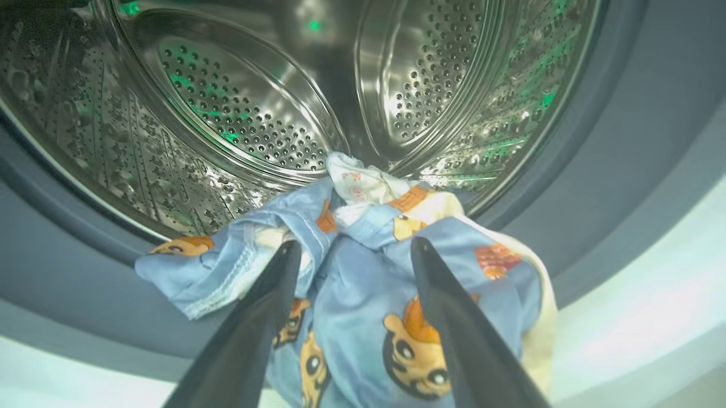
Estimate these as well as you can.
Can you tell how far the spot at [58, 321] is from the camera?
Estimated at 0.127 meters.
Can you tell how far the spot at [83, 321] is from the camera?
Estimated at 0.135 meters.
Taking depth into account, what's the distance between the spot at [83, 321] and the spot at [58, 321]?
They're about 0.010 meters apart.
